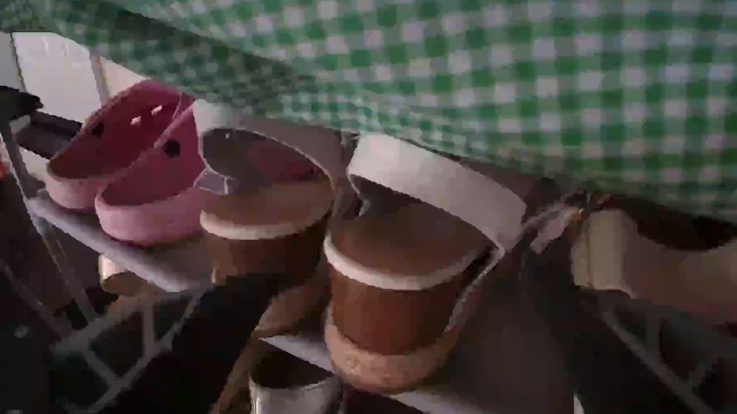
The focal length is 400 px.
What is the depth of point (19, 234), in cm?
89.7
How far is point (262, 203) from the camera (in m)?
0.20
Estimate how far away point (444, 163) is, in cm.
13.4
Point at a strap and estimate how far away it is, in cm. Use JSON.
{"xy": [386, 162], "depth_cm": 13.8}
